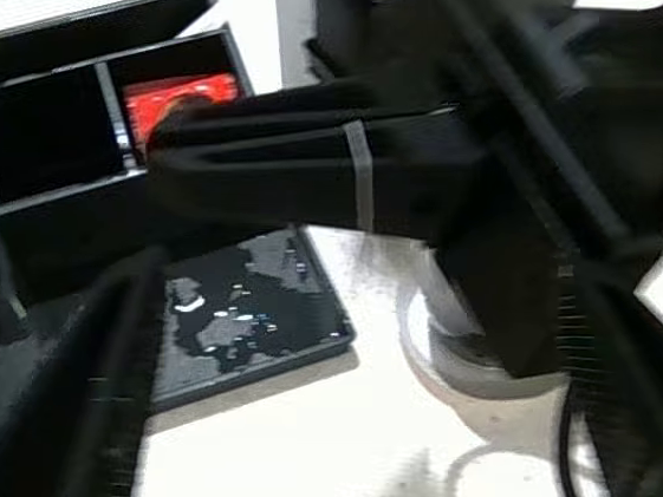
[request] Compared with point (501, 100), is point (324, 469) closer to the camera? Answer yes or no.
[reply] No
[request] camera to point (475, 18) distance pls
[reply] Point (475, 18) is at a depth of 19.6 cm.
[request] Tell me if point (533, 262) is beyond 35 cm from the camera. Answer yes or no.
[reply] No
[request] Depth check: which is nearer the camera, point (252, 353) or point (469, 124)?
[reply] Of point (252, 353) and point (469, 124), nearest the camera position is point (469, 124).
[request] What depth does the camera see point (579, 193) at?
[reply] Along the camera's viewing axis, point (579, 193) is 17.6 cm out.
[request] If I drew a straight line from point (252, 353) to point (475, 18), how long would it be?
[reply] Point (252, 353) and point (475, 18) sit about 27.2 cm from each other.
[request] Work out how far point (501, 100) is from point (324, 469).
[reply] In the real scene, point (501, 100) and point (324, 469) are separated by 25.6 cm, point to point.
